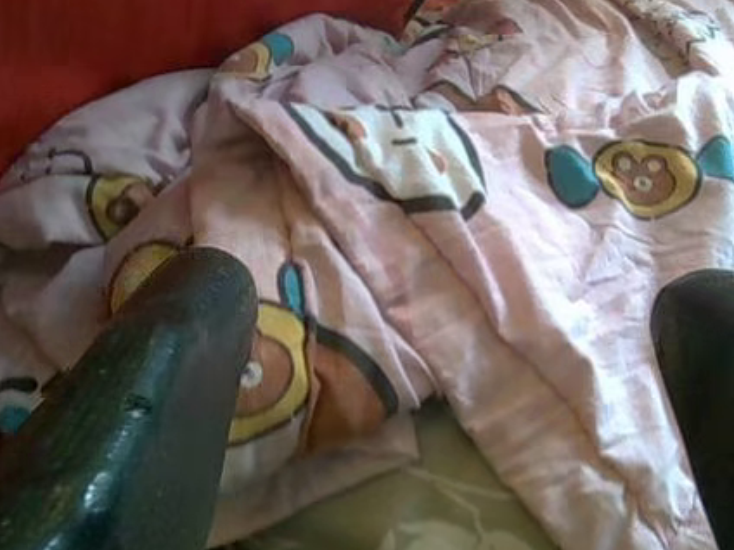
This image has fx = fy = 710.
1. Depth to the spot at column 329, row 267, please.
Around 0.419 m.
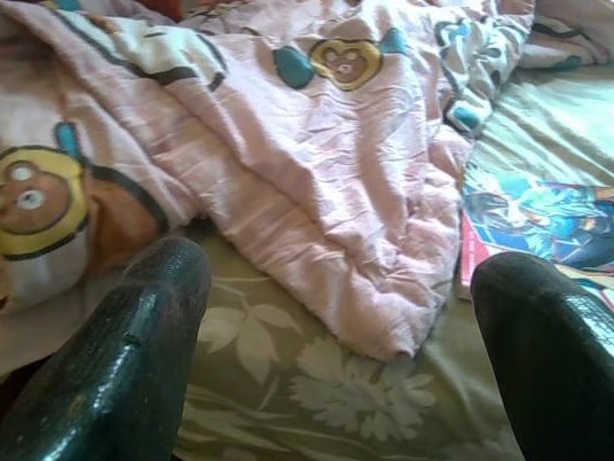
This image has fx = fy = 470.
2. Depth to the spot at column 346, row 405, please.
Around 0.358 m.
